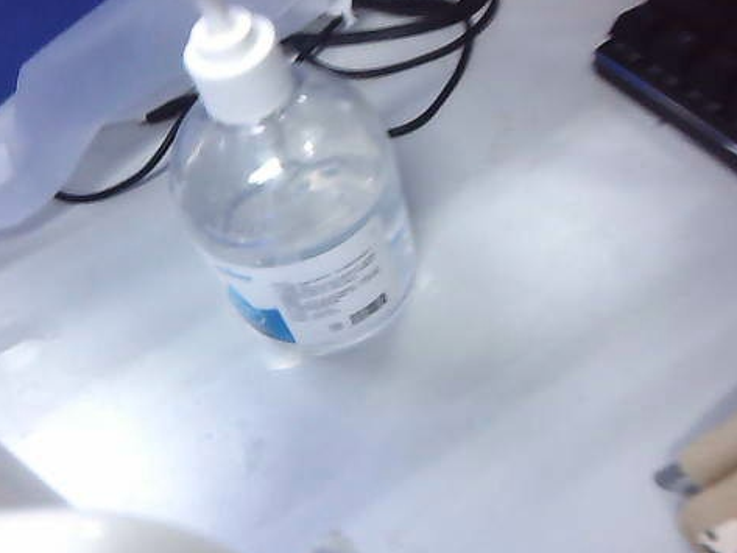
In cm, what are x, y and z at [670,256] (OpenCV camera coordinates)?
(12.5, -0.8, 29.9)

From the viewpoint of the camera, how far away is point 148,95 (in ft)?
1.258

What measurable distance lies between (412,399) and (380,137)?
104mm

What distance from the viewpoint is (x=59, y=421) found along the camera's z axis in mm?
312

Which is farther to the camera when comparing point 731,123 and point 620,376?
point 731,123

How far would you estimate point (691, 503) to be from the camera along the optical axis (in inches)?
8.83

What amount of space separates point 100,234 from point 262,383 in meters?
0.141

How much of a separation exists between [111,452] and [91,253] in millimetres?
119

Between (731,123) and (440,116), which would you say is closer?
(731,123)

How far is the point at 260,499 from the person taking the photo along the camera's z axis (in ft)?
0.891

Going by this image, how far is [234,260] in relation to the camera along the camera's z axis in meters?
0.256

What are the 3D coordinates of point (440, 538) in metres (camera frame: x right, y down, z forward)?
(0.025, 0.093, 0.250)

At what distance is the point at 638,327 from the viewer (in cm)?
28.3

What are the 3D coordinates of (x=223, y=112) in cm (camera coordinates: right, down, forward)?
(-4.7, -5.3, 23.1)

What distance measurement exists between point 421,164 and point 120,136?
183 millimetres

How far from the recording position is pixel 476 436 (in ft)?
0.884

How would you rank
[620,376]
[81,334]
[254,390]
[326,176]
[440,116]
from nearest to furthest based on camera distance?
[326,176], [620,376], [254,390], [81,334], [440,116]

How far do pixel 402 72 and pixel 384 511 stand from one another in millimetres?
247

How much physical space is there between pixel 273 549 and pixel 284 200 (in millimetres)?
128

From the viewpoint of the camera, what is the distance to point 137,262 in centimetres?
35.9

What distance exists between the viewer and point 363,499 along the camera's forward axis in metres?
0.264

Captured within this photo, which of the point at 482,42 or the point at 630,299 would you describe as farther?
the point at 482,42

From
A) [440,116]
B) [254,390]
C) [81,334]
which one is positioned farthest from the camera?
[440,116]
